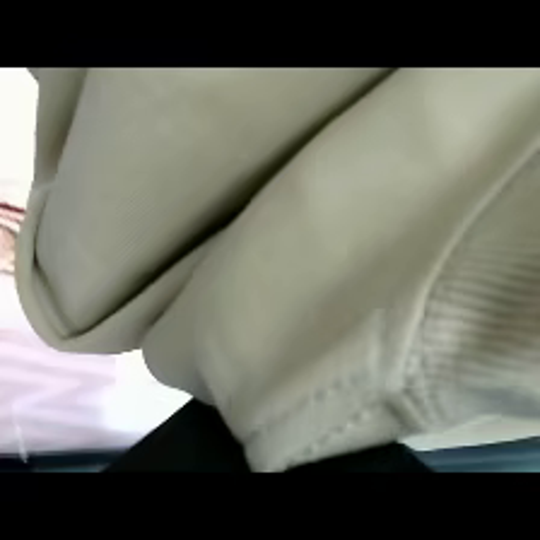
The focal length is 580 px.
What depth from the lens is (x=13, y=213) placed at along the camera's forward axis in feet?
0.566

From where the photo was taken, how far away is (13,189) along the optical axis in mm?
170

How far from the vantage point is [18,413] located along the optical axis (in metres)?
0.203

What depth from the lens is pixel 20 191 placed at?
0.559 ft

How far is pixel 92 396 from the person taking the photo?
0.206 m

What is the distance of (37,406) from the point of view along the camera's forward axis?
20.3 cm
